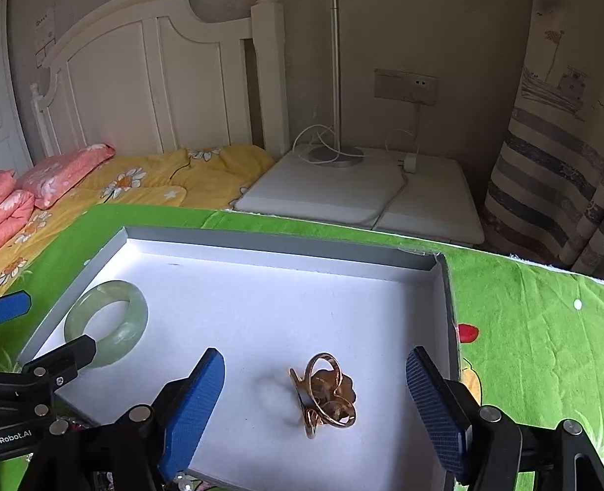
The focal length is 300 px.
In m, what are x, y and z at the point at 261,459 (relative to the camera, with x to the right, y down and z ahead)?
(-0.022, 0.109, 0.129)

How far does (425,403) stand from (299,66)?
921mm

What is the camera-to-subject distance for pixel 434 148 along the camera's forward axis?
0.81 metres

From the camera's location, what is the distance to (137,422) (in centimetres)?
6.3

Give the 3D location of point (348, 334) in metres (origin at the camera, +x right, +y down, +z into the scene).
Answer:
(0.030, 0.057, 0.189)

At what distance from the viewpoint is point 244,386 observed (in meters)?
0.16

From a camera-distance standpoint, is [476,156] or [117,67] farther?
[117,67]

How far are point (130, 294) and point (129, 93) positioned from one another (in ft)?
3.70

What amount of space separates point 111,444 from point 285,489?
0.335 ft

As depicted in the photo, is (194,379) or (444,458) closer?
(444,458)

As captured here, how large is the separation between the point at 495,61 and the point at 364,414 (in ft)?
2.95

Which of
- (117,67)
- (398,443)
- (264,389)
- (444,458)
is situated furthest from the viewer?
(117,67)

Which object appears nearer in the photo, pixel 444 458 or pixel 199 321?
pixel 444 458

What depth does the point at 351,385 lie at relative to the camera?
153 millimetres

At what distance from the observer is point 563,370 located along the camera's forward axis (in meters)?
0.14

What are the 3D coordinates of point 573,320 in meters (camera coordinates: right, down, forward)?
(0.226, 0.056, 0.172)

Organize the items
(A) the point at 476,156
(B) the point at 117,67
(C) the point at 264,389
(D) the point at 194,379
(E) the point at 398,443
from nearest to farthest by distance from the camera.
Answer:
(D) the point at 194,379 < (E) the point at 398,443 < (C) the point at 264,389 < (A) the point at 476,156 < (B) the point at 117,67

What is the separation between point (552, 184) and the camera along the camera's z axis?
439 millimetres

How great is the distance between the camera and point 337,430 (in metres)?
0.14

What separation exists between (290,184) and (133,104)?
32.19 inches

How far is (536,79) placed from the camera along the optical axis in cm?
39.5

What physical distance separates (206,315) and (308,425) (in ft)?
0.36

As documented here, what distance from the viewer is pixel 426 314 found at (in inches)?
7.58
